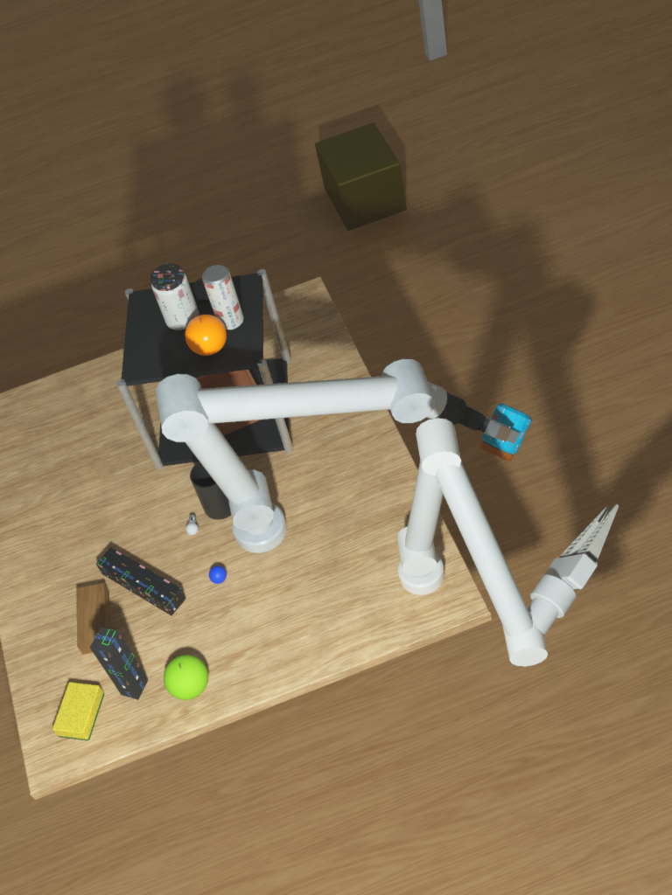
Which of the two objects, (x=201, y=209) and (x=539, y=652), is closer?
(x=539, y=652)

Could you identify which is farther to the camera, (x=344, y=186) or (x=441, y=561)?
(x=344, y=186)

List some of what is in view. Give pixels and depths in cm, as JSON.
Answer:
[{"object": "box", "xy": [119, 662], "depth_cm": 216.1}, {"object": "ball", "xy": [217, 574], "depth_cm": 236.2}]

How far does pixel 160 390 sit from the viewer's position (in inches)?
83.15

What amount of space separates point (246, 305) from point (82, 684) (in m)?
0.800

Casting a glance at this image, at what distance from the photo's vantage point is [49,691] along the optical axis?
2.301 m

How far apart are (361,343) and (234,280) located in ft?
4.324

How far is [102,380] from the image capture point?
2769mm

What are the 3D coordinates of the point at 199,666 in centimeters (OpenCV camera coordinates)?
(-24.5, 39.5, 221.1)

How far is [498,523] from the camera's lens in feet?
10.852

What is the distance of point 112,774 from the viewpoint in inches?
119.66

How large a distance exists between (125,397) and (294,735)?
1.072 m

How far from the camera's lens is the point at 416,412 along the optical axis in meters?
2.216

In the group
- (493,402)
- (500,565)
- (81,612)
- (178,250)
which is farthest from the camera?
(178,250)

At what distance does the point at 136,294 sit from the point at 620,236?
1931 mm

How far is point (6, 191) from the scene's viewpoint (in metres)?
4.531

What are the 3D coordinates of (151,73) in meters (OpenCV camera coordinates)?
(-0.727, -1.477, 4.842)

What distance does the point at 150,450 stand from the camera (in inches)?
99.64
